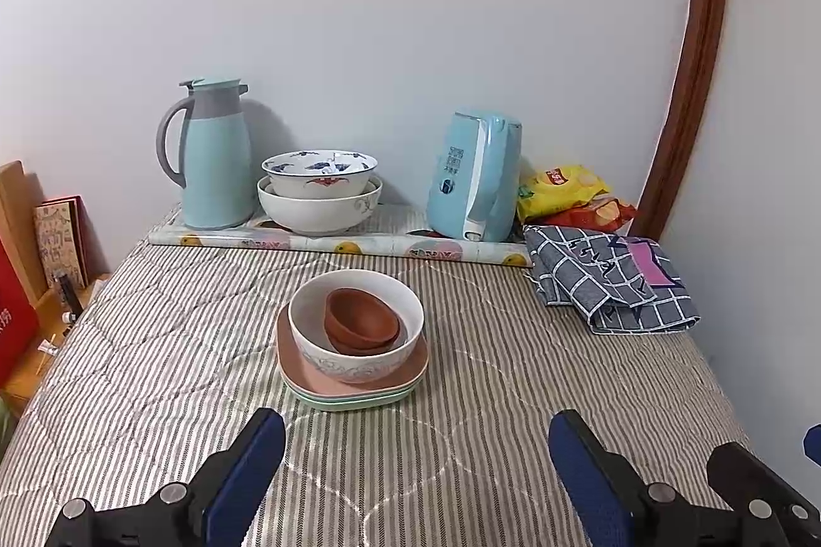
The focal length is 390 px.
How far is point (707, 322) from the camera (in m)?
0.590
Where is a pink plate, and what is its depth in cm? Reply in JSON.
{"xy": [292, 362], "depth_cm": 34.0}
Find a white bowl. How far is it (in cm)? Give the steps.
Position in the image: (306, 314)
Endpoints: (290, 325), (423, 325)
Span in the image = 423 − 290 = 133 px
Physical span ≈ 12.1 cm
Depth = focal length × physical span ÷ span in the image = 390 × 12.1 ÷ 133 = 35.5 cm
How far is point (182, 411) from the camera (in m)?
0.313
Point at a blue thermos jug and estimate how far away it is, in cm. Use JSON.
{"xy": [215, 150], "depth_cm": 48.7}
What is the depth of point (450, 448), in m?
0.330
